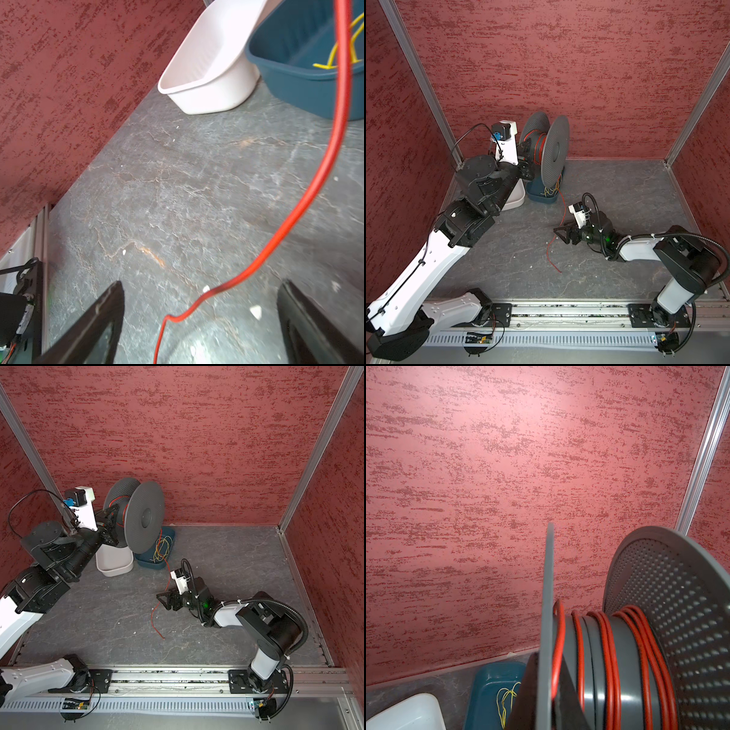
side offset the blue bin at (320,85) ... Right by 10.1 centimetres.
the white bin at (210,62) side-to-side offset ... Right by 3.0 centimetres.
